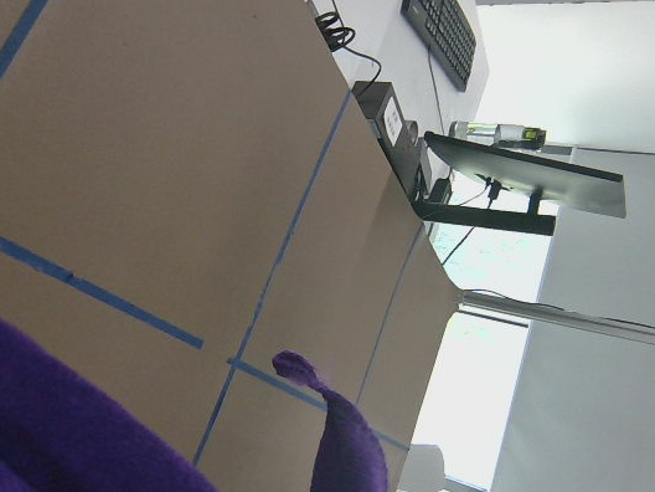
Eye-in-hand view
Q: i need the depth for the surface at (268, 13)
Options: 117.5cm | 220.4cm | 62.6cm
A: 62.6cm
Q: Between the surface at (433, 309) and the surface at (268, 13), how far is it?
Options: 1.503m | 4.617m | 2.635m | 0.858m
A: 0.858m
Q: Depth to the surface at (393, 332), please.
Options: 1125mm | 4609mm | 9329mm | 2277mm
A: 1125mm
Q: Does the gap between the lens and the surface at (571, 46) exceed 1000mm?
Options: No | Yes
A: Yes
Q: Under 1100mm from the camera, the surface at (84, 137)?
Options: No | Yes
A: Yes
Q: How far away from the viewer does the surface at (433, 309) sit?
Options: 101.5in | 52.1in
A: 52.1in
